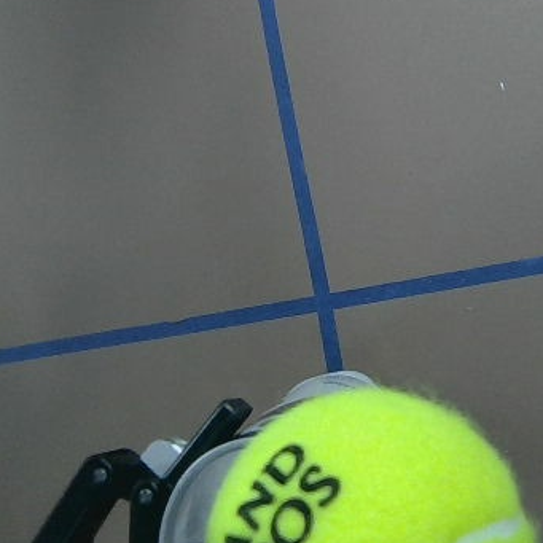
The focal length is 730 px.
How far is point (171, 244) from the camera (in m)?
0.471
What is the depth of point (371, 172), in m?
0.452
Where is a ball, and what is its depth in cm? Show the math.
Position in the image: (362, 475)
Endpoints: (226, 475), (511, 475)
Apparent size = 511 − 226 = 285 px
Real size ≈ 5.8 cm
Depth = focal length × real size / apparent size = 730 × 5.8 / 285 = 14.9 cm
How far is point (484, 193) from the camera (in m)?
0.437
